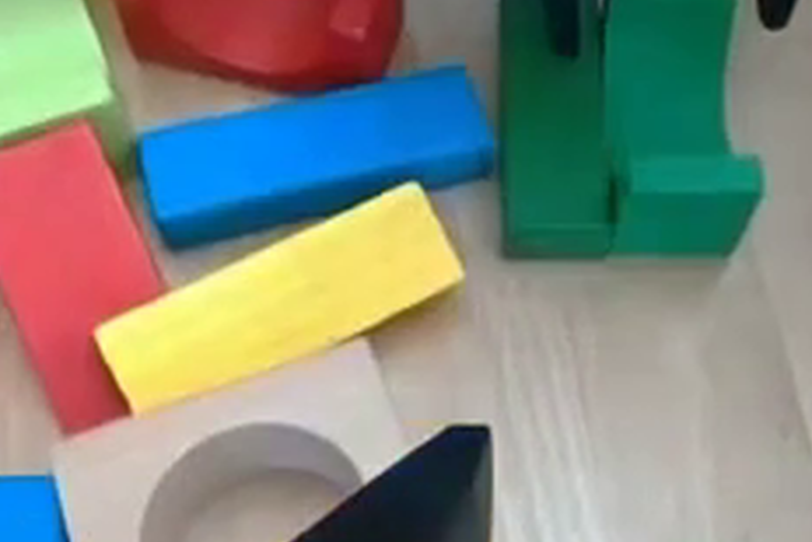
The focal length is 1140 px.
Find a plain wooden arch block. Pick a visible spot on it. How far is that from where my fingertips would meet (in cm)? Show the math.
Where the fingertips would meet: at (670, 459), depth ≈ 10.9 cm
Plain wooden arch block: at (295, 421), depth ≈ 20.8 cm
Ahead = object depth - fingertip depth = 20.8 - 10.9 = 9.9 cm
Right of the fingertips ≈ -5.9 cm
Down from the fingertips ≈ 1.0 cm
Straight-line distance = sqrt(ahead^2 + right^2 + down^2) = sqrt(9.9^2 + (-5.9)^2 + 1.0^2) = 11.6 cm
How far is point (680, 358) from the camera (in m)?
0.250
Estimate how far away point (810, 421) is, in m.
0.246
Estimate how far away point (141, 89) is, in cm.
27.0
